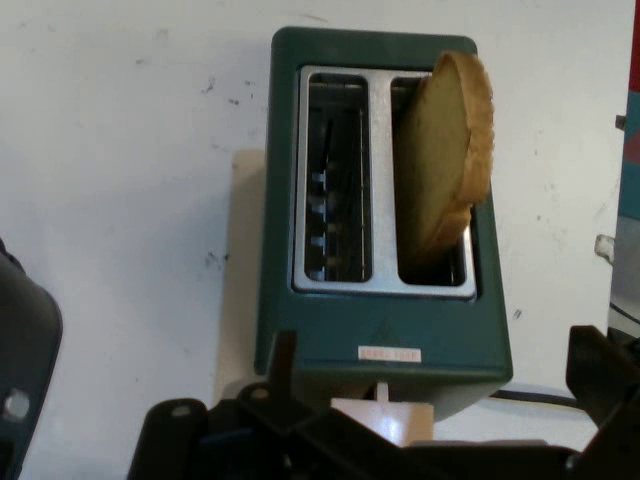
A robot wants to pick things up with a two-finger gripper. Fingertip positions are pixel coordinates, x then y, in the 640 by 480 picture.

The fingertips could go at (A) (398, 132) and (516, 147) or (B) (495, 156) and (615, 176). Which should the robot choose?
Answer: A

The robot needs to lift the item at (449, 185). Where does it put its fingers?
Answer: [[421, 134], [496, 137]]

